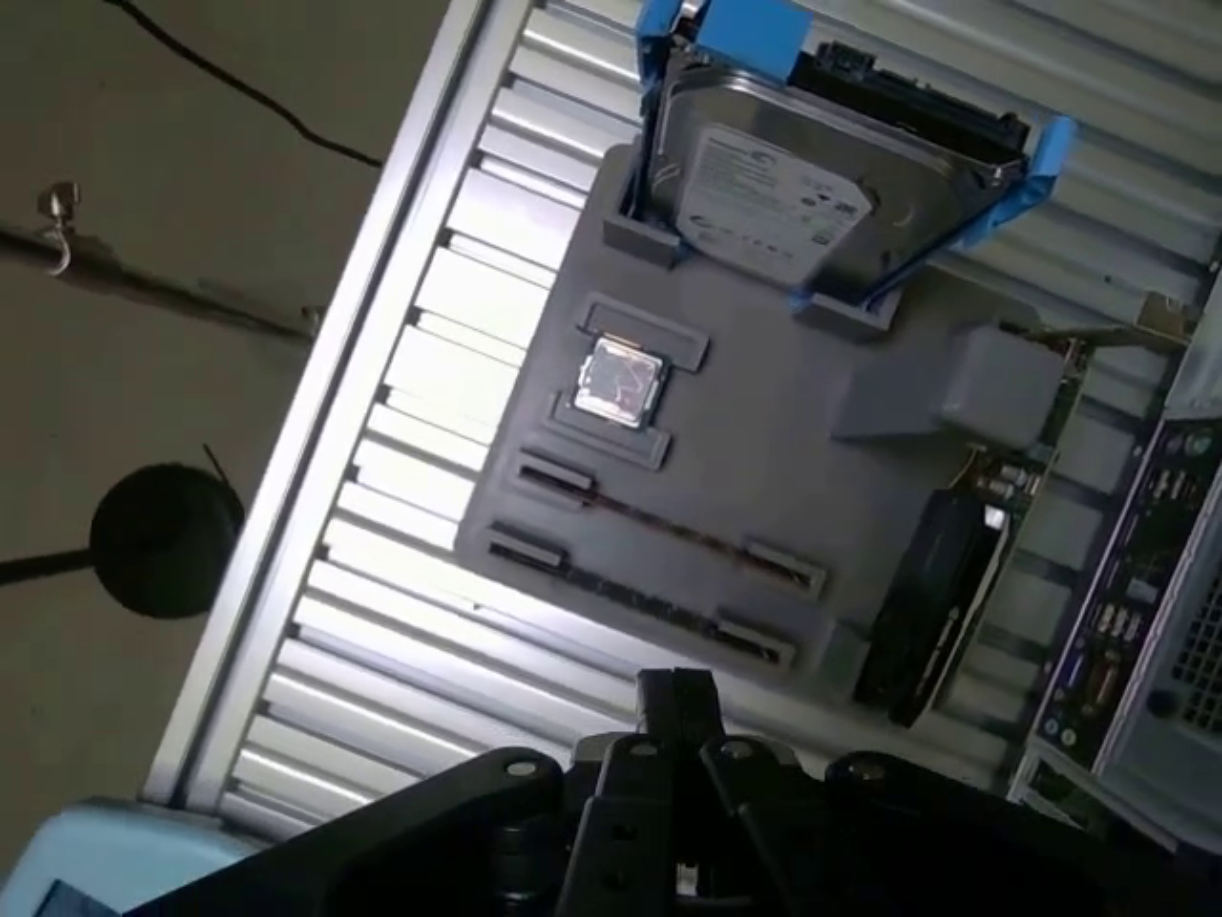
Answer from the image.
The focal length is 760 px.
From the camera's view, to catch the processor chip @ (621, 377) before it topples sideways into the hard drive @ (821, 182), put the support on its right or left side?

right

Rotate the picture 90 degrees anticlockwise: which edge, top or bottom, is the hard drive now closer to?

top

